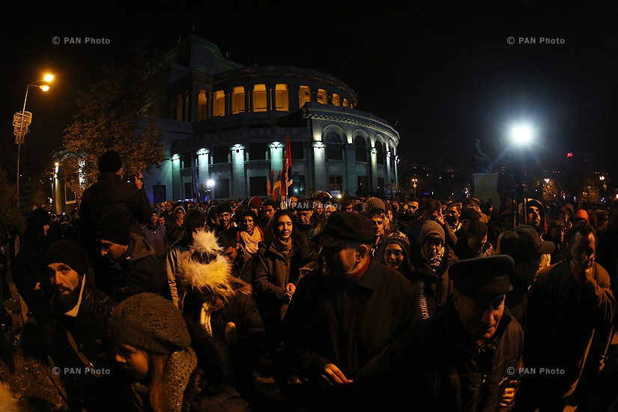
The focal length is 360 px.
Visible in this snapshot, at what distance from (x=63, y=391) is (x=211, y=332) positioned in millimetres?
1930

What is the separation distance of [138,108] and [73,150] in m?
4.75

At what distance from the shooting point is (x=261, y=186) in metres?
43.8

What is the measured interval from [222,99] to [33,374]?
5679 cm

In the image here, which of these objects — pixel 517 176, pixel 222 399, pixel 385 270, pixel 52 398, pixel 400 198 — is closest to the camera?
pixel 222 399

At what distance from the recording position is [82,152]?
2631 cm

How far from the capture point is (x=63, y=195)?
2026 inches

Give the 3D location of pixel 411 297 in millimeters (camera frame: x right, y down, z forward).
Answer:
(696, 617, 2471)

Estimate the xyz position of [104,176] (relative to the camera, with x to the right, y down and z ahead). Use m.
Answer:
(-2.05, -0.30, 3.64)

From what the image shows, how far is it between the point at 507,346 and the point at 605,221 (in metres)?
6.97

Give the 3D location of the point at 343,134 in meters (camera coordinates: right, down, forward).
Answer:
(4.51, -9.36, 47.66)

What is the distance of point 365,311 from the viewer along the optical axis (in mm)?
2340

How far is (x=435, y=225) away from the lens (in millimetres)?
4070

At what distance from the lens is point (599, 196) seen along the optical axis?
4878 cm

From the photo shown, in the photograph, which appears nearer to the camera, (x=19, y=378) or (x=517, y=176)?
(x=19, y=378)

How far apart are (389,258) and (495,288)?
213 centimetres

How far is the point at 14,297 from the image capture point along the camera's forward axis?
7.43 m

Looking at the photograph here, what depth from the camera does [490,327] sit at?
1750 millimetres

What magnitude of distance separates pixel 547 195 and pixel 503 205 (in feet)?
153

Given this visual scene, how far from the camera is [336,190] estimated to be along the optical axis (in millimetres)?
44000

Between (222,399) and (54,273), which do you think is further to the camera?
(54,273)

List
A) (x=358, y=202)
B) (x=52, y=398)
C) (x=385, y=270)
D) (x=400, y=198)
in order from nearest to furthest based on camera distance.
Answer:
1. (x=385, y=270)
2. (x=52, y=398)
3. (x=358, y=202)
4. (x=400, y=198)
